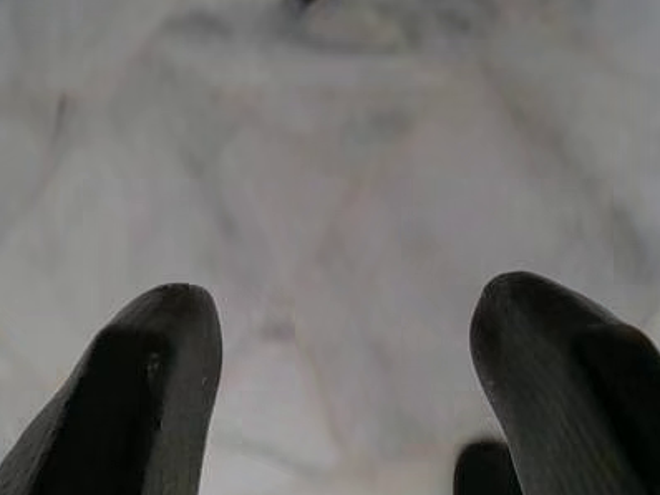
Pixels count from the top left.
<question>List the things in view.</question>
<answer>Two dark gripper fingers, a pale marble-patterned surface, a dark rounded shape at the bottom and a small dark spot at the top edge.</answer>
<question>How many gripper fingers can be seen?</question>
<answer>Two gripper fingers.</answer>
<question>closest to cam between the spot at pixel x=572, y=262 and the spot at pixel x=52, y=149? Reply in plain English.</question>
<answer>The spot at pixel x=572, y=262, it seems.</answer>
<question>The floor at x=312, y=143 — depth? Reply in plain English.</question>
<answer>Roughly 791 millimetres from the viewpoint.</answer>
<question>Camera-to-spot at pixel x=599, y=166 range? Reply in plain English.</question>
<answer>It's roughly 742 millimetres from the lens.</answer>
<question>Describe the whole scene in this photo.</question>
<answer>The camera looks at a pale grey, marble-like surface with soft, blurry veins. Two dark, ridged gripper fingers reach in from the lower left and lower right, with nothing held between them. Small dark shapes are partly visible at the top edge and near the bottom beside the right finger.</answer>
